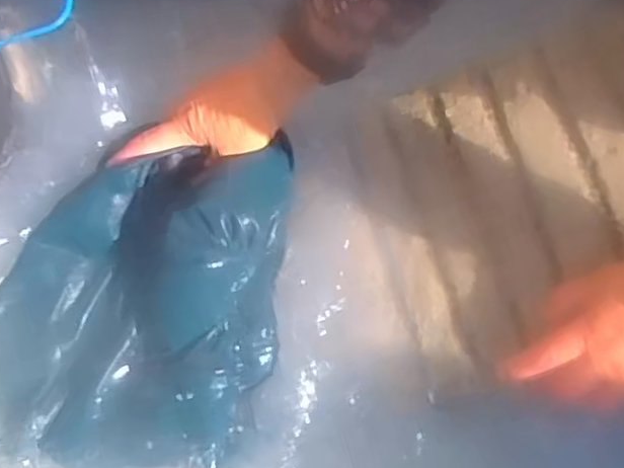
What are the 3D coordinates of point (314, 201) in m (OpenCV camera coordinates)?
(0.002, -0.027, 0.559)

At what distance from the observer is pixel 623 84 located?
0.548 metres

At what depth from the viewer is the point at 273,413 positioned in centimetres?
51.5

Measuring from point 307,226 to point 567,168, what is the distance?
0.684 feet

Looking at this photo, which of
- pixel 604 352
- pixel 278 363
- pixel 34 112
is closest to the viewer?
pixel 604 352

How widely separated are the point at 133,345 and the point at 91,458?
91 millimetres

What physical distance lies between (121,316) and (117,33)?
9.07 inches

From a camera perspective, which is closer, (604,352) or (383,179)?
(604,352)

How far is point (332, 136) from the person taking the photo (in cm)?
57.8

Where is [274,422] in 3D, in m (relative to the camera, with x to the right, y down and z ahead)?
(-0.028, 0.141, 0.512)

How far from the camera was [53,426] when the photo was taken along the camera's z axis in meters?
0.547

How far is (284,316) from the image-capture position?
0.536 metres

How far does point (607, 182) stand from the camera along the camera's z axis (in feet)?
1.726

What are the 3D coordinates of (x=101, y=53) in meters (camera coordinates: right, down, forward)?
(-0.170, -0.146, 0.561)

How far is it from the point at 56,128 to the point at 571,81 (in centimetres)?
42.8

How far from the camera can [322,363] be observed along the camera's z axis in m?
0.521

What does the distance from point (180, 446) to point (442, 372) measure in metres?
0.209

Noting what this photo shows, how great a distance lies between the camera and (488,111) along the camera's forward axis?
566 millimetres

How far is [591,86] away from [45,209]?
454 millimetres

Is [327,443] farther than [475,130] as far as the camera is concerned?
No

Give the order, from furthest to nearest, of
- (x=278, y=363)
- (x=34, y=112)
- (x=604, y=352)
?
(x=34, y=112)
(x=278, y=363)
(x=604, y=352)

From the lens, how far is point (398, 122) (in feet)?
1.916

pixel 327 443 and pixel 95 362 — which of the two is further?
pixel 95 362
